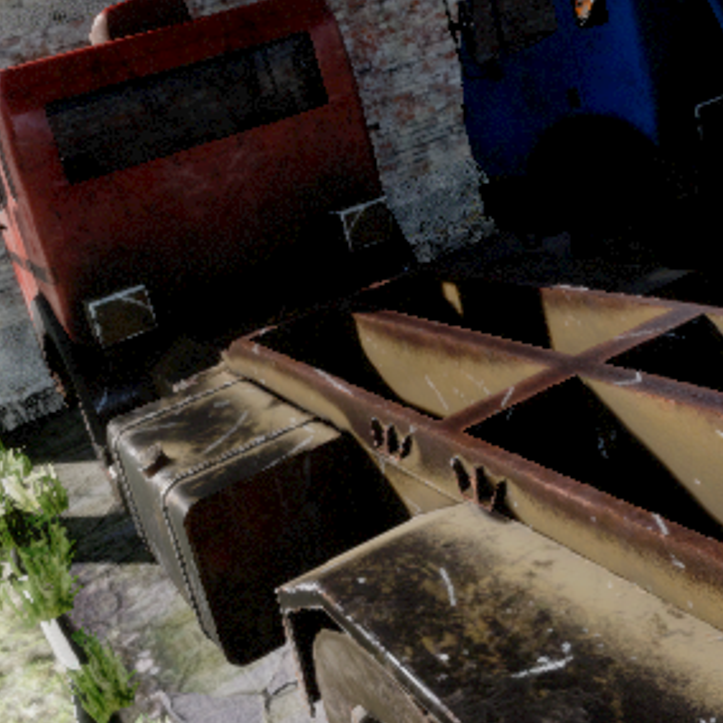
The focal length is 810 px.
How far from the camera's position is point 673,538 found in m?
2.47

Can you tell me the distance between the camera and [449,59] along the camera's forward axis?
1152cm

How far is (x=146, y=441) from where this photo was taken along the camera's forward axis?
4.28m

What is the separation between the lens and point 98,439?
19.0 feet

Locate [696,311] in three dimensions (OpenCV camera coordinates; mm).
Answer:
(1355, -254, 3835)

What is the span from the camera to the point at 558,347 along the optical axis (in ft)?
15.3

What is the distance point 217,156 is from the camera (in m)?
5.99

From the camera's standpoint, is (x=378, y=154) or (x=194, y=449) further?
(x=378, y=154)

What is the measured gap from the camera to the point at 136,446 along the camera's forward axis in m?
4.27

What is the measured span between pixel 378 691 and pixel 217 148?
13.8ft

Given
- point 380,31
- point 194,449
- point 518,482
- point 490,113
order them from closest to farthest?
point 518,482 < point 194,449 < point 490,113 < point 380,31

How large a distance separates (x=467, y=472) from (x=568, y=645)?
809mm

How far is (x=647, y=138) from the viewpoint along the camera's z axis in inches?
283

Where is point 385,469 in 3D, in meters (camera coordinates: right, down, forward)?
(0.07, 0.44, 3.79)

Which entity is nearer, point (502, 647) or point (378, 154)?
point (502, 647)

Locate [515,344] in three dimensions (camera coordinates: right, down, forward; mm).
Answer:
(646, -109, 3916)

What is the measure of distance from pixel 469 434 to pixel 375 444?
1.68 ft

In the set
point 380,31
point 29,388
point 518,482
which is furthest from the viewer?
point 380,31

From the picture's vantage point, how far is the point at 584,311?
14.4 feet

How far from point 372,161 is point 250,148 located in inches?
43.6

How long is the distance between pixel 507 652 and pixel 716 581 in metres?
0.55

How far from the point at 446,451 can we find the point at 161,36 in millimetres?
4045
